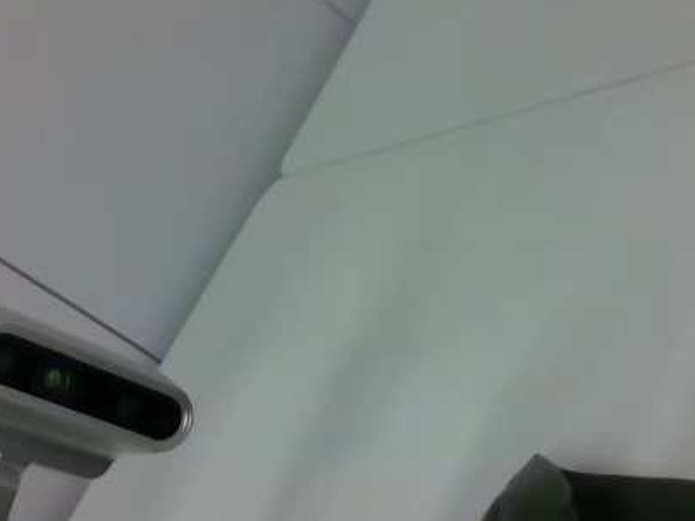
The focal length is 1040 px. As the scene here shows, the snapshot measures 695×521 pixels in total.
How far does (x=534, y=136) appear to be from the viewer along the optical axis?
0.659 metres

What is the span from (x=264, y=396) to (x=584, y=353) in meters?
0.302

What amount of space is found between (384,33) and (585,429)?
613mm

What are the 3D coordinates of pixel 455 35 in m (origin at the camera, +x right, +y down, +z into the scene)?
(0.088, -0.185, 0.859)

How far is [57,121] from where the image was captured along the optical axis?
3.048 ft

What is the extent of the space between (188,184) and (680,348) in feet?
2.058

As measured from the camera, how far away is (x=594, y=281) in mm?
525

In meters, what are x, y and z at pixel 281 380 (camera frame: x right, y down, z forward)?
(-0.047, 0.085, 0.736)

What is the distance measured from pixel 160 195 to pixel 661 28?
0.514 meters

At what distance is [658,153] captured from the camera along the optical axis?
549mm

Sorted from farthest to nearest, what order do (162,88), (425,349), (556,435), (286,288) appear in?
1. (162,88)
2. (286,288)
3. (425,349)
4. (556,435)

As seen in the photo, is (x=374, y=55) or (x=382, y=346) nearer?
(x=382, y=346)

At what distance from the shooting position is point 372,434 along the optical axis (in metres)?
0.602

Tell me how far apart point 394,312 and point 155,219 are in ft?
1.249

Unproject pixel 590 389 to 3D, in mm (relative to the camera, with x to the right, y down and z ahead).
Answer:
(112, 59, 480)

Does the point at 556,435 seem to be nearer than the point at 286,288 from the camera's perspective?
Yes

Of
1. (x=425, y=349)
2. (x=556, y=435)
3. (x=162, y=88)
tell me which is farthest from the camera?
(x=162, y=88)

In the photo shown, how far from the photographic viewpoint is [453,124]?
0.762 m

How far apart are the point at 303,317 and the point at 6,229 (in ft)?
0.999

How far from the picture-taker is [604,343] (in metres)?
0.492

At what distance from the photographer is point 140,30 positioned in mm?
973

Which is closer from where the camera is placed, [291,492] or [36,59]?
[291,492]

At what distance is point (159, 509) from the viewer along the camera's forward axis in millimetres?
767
